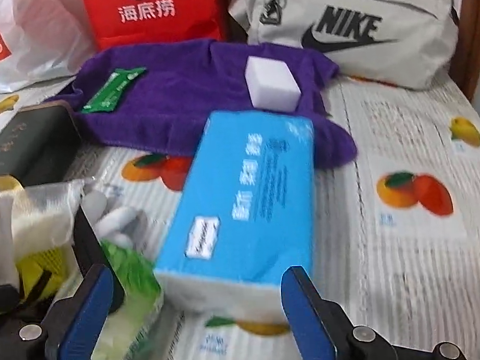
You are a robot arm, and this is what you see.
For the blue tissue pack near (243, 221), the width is 83mm.
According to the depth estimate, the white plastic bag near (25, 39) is 427mm from the camera.
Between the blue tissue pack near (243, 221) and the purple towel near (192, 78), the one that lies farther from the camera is the purple towel.
